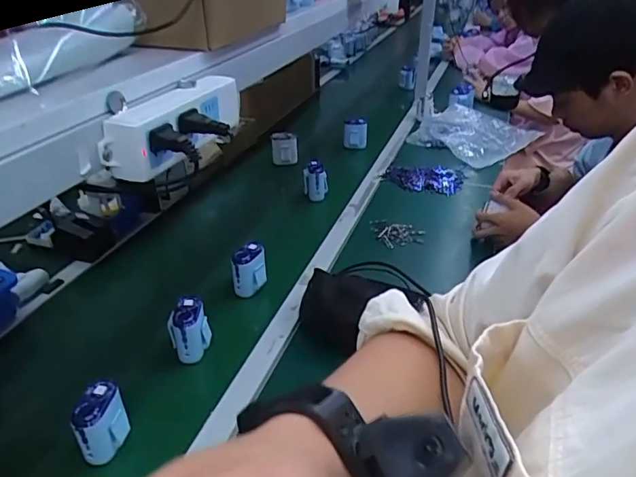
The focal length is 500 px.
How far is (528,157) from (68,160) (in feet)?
5.72

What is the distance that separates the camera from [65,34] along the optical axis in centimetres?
40.9

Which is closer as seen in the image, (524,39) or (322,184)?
(322,184)

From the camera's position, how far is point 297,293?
0.91m

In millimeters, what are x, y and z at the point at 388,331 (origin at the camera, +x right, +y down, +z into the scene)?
(46, 61, 325)

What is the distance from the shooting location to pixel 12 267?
3.275 feet

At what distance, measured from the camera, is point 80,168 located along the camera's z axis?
383 millimetres

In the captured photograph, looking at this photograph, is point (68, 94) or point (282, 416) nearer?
point (282, 416)

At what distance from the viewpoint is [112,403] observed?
0.63 m

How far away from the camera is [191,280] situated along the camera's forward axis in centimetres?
109.0

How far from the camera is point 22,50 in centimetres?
39.0

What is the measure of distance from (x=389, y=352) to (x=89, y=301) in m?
0.86

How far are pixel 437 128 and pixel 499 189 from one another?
509 mm

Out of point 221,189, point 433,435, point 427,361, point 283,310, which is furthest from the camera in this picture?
point 221,189

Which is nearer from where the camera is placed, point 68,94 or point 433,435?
point 433,435

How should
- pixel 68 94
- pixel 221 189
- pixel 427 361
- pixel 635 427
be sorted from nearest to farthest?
pixel 635 427
pixel 427 361
pixel 68 94
pixel 221 189

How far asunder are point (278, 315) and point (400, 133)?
0.93m

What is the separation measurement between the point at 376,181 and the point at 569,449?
45.51 inches

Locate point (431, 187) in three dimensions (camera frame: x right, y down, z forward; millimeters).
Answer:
(293, -130, 1291)

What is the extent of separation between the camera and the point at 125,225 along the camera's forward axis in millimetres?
1148

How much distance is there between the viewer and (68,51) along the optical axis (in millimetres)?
409

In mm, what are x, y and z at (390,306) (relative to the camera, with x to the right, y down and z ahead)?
(48, 46, 335)

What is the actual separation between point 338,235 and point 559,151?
1205 mm
